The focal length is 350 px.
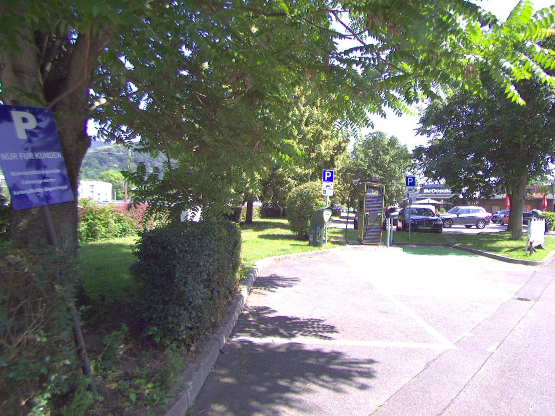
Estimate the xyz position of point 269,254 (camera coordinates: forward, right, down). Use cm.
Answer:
(925, -20, 119)

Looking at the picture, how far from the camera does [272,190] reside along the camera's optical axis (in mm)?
16649

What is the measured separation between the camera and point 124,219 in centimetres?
1237

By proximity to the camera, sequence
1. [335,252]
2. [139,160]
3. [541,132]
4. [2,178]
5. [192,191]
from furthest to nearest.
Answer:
[541,132] > [335,252] > [192,191] > [139,160] > [2,178]

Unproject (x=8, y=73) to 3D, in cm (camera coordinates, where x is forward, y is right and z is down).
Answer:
(282, -212, -102)

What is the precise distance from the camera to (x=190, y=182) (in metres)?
6.77

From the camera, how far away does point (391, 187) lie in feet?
111

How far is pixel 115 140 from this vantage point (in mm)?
5319

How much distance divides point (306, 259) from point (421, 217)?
955 cm

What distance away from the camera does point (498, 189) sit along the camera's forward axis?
52.1 ft

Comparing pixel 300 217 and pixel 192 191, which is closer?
pixel 192 191

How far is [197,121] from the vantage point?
5.41m

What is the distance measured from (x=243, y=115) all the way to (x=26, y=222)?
2.44 m

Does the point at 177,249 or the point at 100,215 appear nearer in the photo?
the point at 177,249

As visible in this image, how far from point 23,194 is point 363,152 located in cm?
3008

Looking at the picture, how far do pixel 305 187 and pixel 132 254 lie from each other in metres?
10.1

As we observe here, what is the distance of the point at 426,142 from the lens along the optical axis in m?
18.1

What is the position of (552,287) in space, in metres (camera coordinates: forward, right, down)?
(7.03, 5.72, 1.59)

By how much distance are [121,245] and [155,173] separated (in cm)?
451

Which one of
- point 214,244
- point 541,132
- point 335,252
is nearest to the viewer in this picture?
point 214,244

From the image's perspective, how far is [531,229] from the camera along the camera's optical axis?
462 inches

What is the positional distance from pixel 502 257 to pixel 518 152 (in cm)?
524

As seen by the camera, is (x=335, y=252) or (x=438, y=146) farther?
(x=438, y=146)
